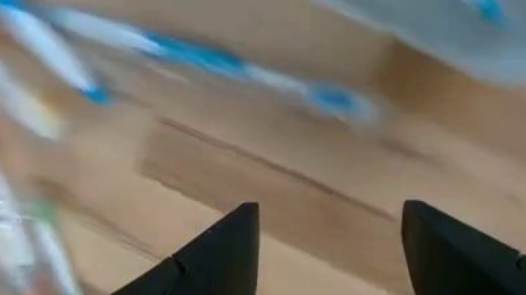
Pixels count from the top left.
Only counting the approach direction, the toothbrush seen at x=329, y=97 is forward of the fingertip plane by 12.5 cm.
